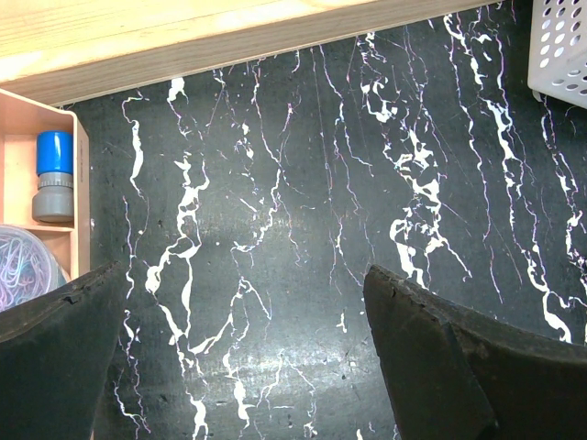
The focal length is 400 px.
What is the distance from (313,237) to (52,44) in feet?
0.866

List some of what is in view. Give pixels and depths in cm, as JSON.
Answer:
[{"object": "blue-capped stamp", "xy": [54, 174], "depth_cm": 26.1}]

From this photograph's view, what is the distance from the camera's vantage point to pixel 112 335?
128mm

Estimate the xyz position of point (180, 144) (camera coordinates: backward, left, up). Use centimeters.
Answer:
(-32.1, 9.4, 6.3)

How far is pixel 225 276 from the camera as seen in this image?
1.037 feet

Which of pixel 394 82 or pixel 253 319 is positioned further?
pixel 394 82

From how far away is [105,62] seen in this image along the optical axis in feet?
0.879

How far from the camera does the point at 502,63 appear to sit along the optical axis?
43.5cm

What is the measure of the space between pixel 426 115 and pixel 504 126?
0.089 m

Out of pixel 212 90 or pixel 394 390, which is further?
pixel 212 90

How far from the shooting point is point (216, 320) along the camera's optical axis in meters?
0.309

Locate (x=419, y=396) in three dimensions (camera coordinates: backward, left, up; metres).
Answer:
(-0.104, -0.032, -0.045)

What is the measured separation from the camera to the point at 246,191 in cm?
33.2

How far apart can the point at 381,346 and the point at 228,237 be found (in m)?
0.207

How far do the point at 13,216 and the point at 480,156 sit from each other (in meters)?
0.416

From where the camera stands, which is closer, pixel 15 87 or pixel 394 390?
pixel 394 390

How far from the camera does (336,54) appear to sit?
378mm

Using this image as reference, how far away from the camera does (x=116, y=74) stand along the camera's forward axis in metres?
0.288
